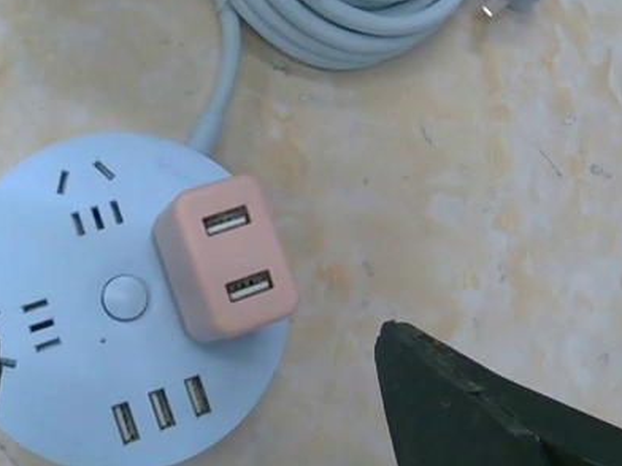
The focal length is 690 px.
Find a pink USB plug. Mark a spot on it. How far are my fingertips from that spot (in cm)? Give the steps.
Where the fingertips would meet: at (191, 338), depth: about 14.9 cm
Pink USB plug: at (221, 251), depth: about 17.6 cm
Forward = object depth - fingertip depth = 17.6 - 14.9 = 2.7 cm
Right of the fingertips: about 0.7 cm
Down from the fingertips: about -1.9 cm
Straight-line distance = sqrt(forward^2 + right^2 + down^2) = sqrt(2.7^2 + 0.7^2 + (-1.9)^2) = 3.4 cm
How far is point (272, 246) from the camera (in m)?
0.179
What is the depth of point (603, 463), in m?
0.073
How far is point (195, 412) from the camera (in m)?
0.216
